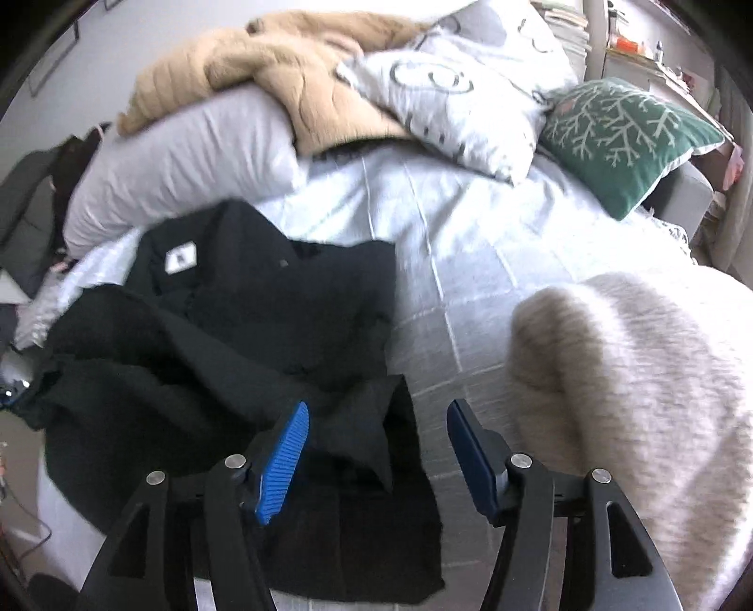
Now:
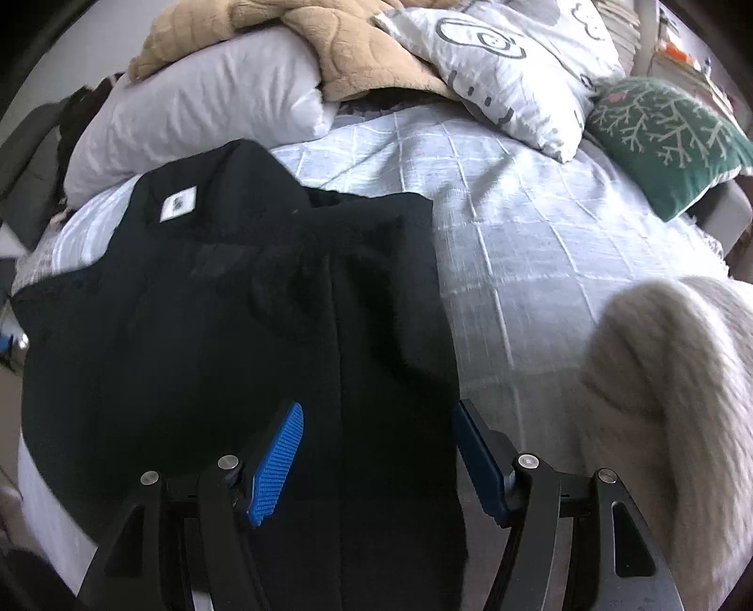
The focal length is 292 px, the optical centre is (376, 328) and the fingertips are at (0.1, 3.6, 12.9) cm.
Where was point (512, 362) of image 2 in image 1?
[460, 368]
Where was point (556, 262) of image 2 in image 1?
[498, 281]
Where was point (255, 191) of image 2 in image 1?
[247, 247]
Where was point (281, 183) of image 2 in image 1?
[269, 238]
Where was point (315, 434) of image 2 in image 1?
[314, 443]
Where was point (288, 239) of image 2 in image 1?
[279, 289]
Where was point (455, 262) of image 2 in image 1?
[414, 295]
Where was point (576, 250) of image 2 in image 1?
[519, 267]
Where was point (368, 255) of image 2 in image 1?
[346, 299]
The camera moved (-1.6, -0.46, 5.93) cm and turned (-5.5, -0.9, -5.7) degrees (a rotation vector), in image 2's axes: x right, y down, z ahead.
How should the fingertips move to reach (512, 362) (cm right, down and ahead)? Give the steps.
Match in image 1: (460, 368)
Lens distortion: too large to triangulate
Estimated depth ≈ 16.7 cm
Right of the camera ≈ 8.4 cm
Down from the camera ≈ 2.1 cm
From the fingertips = (right, down, depth) - fingertips = (8.4, 2.1, 16.7) - (0.1, 3.6, 12.9) = (8.3, -1.5, 3.8) cm
If I closed now, would that point be between the fingertips? no
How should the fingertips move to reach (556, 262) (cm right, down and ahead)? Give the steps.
Match in image 1: (498, 281)
Lens distortion: too large to triangulate
Estimated depth ≈ 20.1 cm
Right of the camera ≈ 14.7 cm
Down from the camera ≈ -5.4 cm
From the fingertips = (right, down, depth) - fingertips = (14.7, -5.4, 20.1) - (0.1, 3.6, 12.9) = (14.6, -9.0, 7.2) cm
If I closed now, would that point be between the fingertips? no
